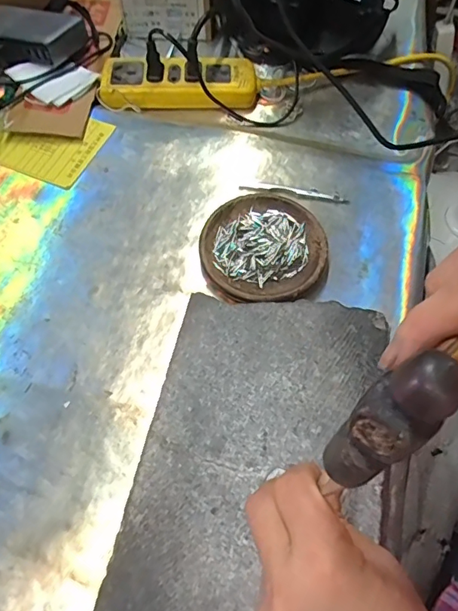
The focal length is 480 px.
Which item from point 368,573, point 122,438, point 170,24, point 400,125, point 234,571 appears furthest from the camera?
point 170,24

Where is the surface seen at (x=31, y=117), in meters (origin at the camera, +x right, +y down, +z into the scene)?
(-0.213, -0.203, 0.515)

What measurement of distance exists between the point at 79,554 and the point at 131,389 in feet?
0.397

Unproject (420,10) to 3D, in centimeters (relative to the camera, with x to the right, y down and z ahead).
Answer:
(25.4, -39.1, 63.3)

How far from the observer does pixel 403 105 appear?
1.789 feet

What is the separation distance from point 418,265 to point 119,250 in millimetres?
278

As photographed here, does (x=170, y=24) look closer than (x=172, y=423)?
No

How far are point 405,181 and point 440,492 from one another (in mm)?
295

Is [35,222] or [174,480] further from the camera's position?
[35,222]

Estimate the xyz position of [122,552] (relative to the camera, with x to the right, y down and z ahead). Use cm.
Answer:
(-6.2, 14.5, 28.0)

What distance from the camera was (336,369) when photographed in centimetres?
33.3

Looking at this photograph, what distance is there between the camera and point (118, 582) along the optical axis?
0.273 metres

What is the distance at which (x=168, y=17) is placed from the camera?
1.926 ft

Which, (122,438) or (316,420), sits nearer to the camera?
(316,420)

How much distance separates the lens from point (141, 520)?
289mm

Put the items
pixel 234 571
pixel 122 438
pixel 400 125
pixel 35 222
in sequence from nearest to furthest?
1. pixel 234 571
2. pixel 122 438
3. pixel 35 222
4. pixel 400 125

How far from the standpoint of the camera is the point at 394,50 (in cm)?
59.5

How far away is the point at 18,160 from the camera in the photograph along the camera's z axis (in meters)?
0.500

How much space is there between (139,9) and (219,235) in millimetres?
339

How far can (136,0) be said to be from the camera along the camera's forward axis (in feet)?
1.875

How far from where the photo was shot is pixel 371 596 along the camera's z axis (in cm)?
19.5

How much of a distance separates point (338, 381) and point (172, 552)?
0.496 feet

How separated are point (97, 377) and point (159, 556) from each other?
0.517 ft
